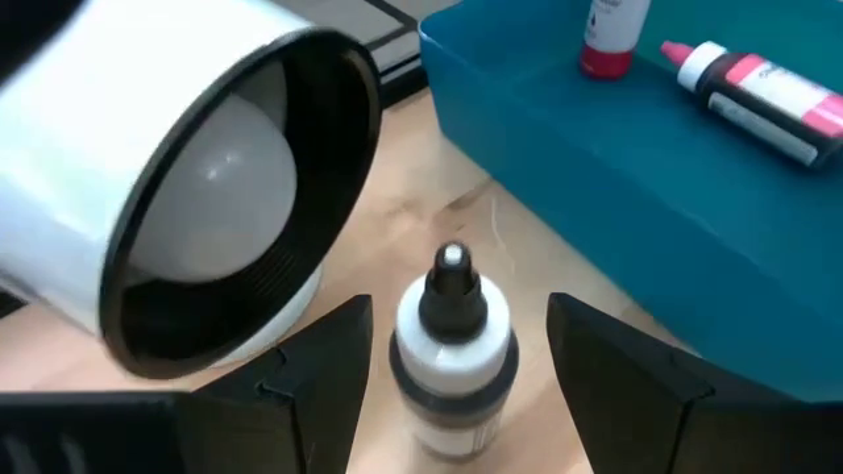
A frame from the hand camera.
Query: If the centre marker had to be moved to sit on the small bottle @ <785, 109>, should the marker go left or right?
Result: Right
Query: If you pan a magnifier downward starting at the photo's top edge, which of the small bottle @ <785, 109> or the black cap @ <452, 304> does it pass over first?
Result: The small bottle
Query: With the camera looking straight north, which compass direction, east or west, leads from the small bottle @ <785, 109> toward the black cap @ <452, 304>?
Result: West
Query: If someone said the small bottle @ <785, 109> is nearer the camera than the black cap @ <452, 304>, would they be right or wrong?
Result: Wrong
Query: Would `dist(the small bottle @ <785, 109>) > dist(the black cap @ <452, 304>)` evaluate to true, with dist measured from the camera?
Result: Yes
